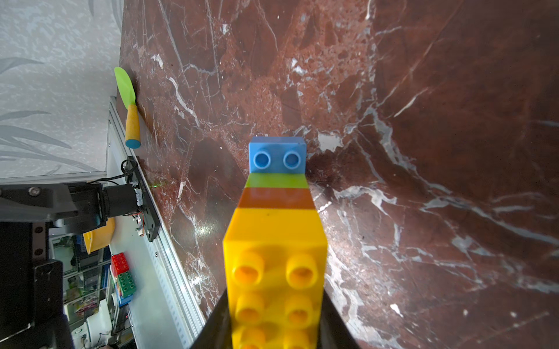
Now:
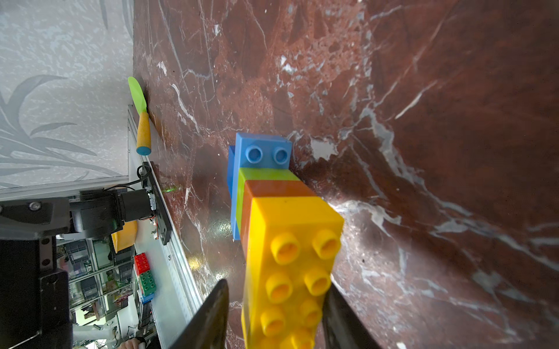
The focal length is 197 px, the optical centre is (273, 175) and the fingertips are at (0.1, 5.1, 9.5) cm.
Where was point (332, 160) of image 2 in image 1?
[338, 151]
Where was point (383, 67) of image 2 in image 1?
[385, 75]
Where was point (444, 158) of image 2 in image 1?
[432, 148]
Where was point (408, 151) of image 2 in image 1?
[404, 143]
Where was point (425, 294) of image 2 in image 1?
[414, 260]
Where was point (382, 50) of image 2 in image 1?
[384, 60]
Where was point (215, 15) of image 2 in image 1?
[224, 15]
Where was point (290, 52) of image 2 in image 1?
[301, 55]
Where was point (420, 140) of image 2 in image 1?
[413, 134]
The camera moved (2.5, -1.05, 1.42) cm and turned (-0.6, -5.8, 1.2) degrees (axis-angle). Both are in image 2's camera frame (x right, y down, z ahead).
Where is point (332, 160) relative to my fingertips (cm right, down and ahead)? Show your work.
Same point in image 1: (338, 151)
Lens distortion: small
Corrected for the turn = (338, 151) rotated by (0.6, 5.8, -1.2) degrees = (360, 146)
Disparity in x = 360 - 332 = 28 px
Pixels from centre = 360 - 273 = 87 px
Depth = (focal length · move right - pixels from centre · move ahead) / disparity = (197 · 2.5 - 87 · 1.42) / 28 = (492.5 - 123.54) / 28 = 368.96 / 28 = 13.2 cm
Right of the camera = (x - centre x) · depth / focal length = (332 - 273) · 13.2 / 197 = 4.0 cm
Down from the camera = (y - centre y) · depth / focal length = (160 - 175) · 13.2 / 197 = -1.0 cm
Offset = (right, down, depth) - fingertips = (4.0, -1.0, 13.2) - (0.1, 5.1, 9.5) = (3.9, -6.1, 3.7) cm
Between the fingers? no
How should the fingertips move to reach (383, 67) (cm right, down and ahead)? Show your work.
Same point in image 1: (385, 75)
Lens distortion: small
Corrected for the turn = (385, 75) rotated by (0.6, 5.8, -1.2) degrees = (411, 63)
Disparity in x = 411 - 383 = 28 px
Pixels from centre = 411 - 273 = 138 px
Depth = (focal length · move right - pixels from centre · move ahead) / disparity = (197 · 2.5 - 138 · 1.42) / 28 = (492.5 - 195.96) / 28 = 296.54 / 28 = 10.6 cm
Right of the camera ≈ 6.0 cm
Down from the camera ≈ -5.4 cm
Offset = (right, down, depth) - fingertips = (6.0, -5.4, 10.6) - (0.1, 5.1, 9.5) = (5.9, -10.5, 1.1) cm
Between the fingers? no
